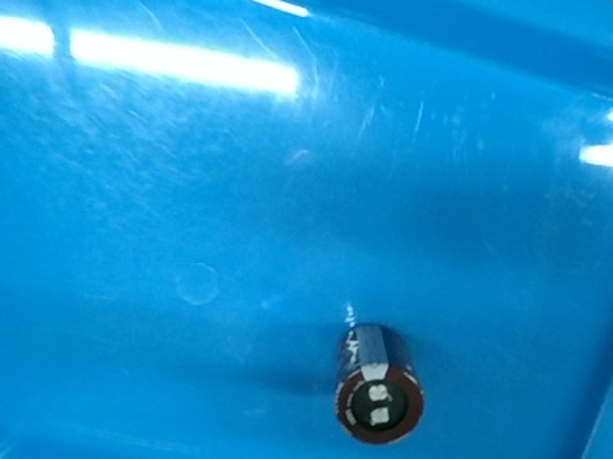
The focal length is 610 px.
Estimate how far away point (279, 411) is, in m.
0.25
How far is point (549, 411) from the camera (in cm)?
25.1
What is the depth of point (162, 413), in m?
0.24
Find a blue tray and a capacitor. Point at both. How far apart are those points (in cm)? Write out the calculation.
Blue tray: pixel (175, 137), depth ~ 22.0 cm
Capacitor: pixel (378, 394), depth ~ 20.2 cm
Offset across the image ~ 11.6 cm
Depth offset = 22.0 - 20.2 = 1.8 cm
Distance = sqrt(offset across the image**2 + depth offset**2) = sqrt(11.6**2 + 1.8**2) = 11.7 cm
